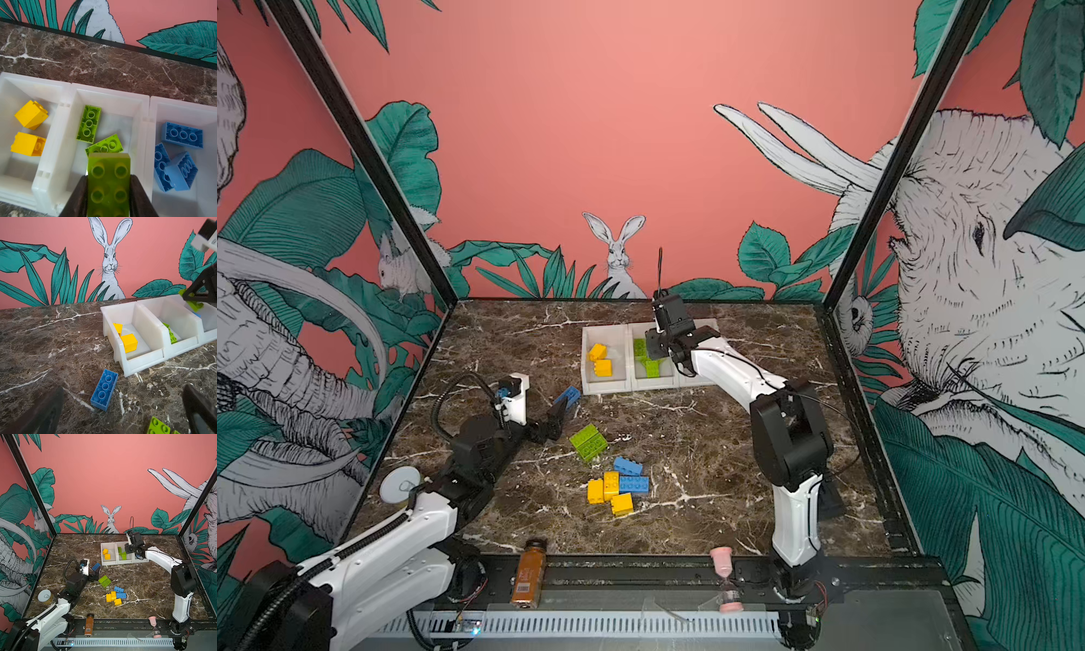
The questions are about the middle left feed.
### Estimate the left/right move needed to align the gripper with the blue brick @ (104, 389). In inches, please.
left by 1.2

### How far ahead of the fingertips, in the direction they point, is the blue brick @ (104, 389)? In inches, please. Number only.
3.7

